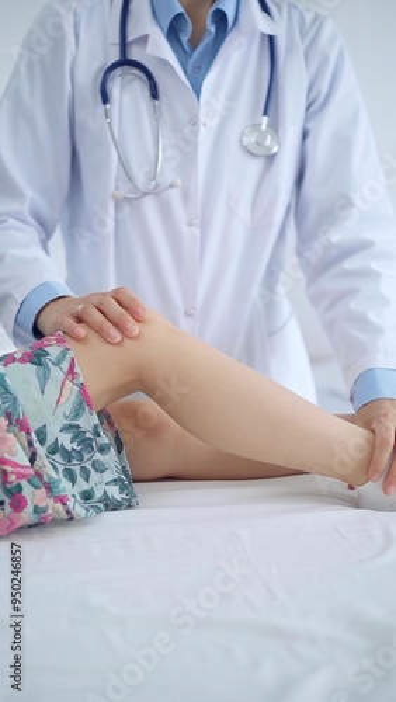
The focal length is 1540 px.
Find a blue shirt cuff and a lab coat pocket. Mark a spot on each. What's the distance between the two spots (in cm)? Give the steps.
Blue shirt cuff: at (38, 305), depth ≈ 230.0 cm
Lab coat pocket: at (263, 180), depth ≈ 251.8 cm
Gap across the image ≈ 40.4 cm
Depth gap = 251.8 − 230.0 = 21.8 cm
Distance = √(gap across the image² + depth gap²) = √(40.4² + 21.8²) = 45.9 cm
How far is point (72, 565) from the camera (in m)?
1.76
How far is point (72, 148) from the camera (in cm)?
255.4
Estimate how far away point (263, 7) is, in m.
2.57
